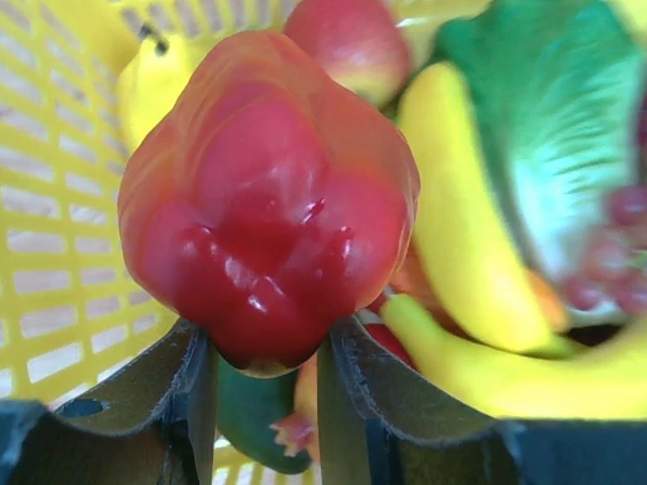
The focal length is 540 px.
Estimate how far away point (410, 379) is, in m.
0.089
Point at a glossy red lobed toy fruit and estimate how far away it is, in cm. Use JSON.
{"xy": [267, 202], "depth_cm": 11.4}
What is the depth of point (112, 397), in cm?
7.7
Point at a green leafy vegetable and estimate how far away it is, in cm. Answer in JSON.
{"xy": [552, 109], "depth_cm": 25.4}
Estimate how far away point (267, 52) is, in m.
0.133
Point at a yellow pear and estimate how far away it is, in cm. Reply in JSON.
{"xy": [154, 77], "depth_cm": 25.7}
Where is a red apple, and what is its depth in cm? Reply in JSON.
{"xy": [350, 35], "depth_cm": 26.7}
